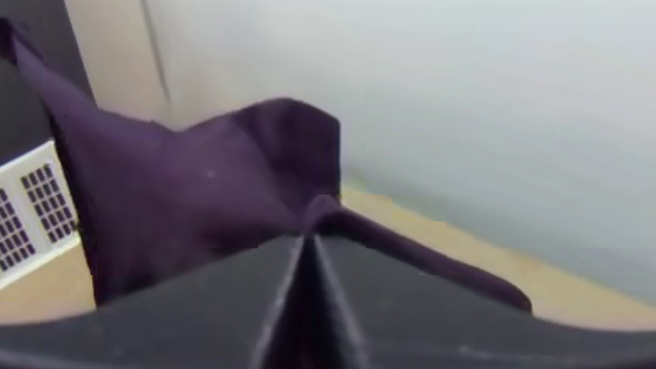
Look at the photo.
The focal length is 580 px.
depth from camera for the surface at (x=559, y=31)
~62.5 cm
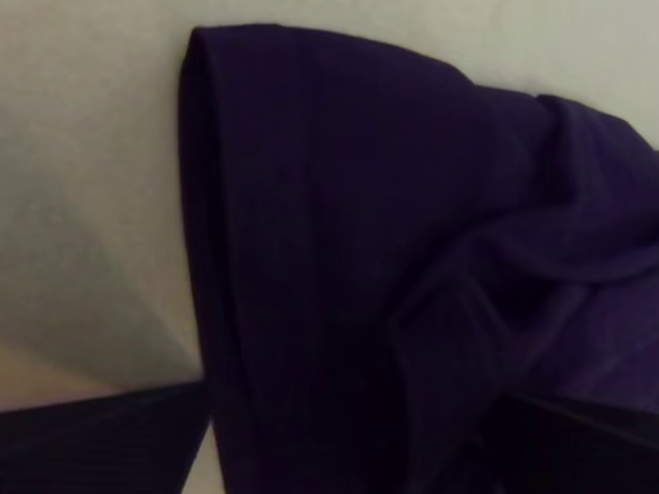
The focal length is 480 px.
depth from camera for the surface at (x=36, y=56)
~8.4 cm
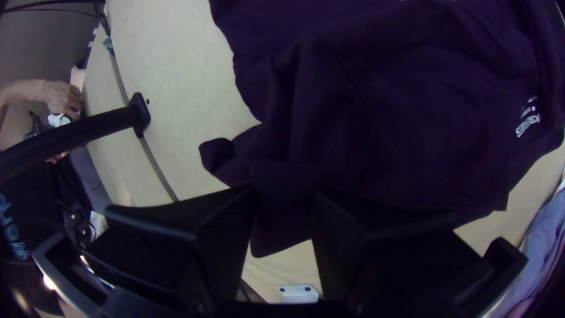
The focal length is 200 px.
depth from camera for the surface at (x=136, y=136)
~22.3 cm
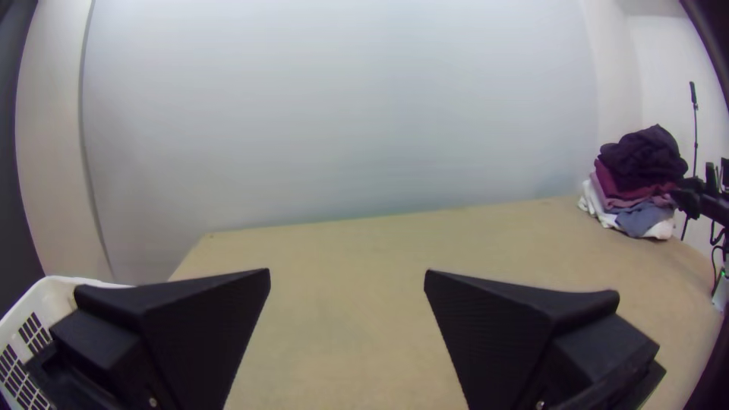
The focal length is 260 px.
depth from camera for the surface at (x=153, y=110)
~45.0 cm
